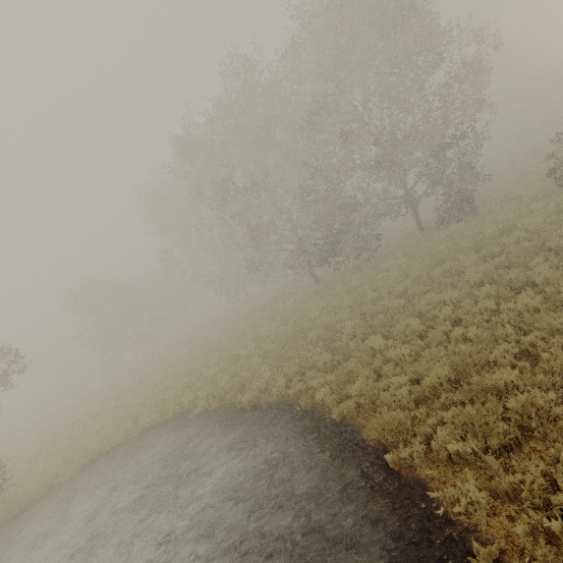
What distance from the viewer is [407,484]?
16.8ft

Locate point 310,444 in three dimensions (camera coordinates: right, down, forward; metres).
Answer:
(0.67, 3.85, 7.47)

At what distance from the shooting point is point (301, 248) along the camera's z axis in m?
25.5

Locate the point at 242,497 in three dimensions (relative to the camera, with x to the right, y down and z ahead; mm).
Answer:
(-850, 4751, 6938)

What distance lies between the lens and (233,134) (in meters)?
24.4

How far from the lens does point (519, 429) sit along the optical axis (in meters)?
4.93

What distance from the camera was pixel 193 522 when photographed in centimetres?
697

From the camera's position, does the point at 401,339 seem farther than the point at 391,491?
Yes

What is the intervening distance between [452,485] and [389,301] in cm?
857

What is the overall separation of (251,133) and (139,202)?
1805 cm

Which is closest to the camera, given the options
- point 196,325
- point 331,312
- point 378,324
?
point 378,324

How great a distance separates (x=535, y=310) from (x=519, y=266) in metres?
3.07

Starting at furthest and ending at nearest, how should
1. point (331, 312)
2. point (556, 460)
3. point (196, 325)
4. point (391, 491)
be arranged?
point (196, 325), point (331, 312), point (391, 491), point (556, 460)

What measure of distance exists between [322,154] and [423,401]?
17.2 meters

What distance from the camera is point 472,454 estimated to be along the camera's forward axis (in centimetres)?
485

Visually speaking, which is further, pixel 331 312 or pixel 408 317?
pixel 331 312

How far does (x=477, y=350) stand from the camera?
719 cm

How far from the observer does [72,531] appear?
9282 mm

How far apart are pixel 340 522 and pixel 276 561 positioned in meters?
1.20

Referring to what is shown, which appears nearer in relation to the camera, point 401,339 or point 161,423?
point 401,339

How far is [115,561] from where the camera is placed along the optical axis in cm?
709
